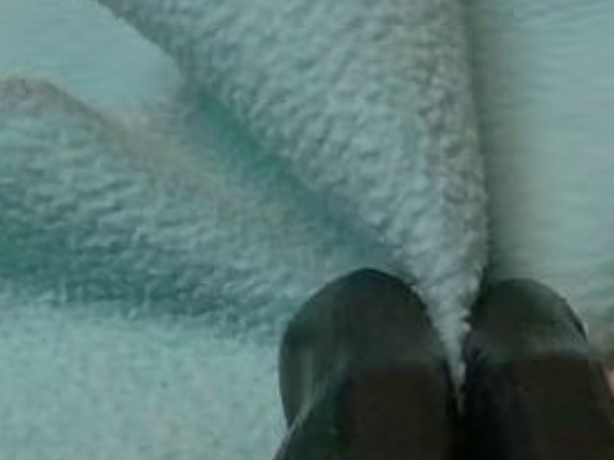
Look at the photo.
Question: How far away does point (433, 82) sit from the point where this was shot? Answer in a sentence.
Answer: The camera sees point (433, 82) at a depth of 10 centimetres.

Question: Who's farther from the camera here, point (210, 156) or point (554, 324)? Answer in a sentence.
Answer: In this photo, of point (210, 156) and point (554, 324), the more distant one is point (210, 156).

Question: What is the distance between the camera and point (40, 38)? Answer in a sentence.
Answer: Relative to the camera, point (40, 38) sits at a depth of 17 centimetres.

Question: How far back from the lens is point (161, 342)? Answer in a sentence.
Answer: In this image, the depth of point (161, 342) is roughly 10 centimetres.

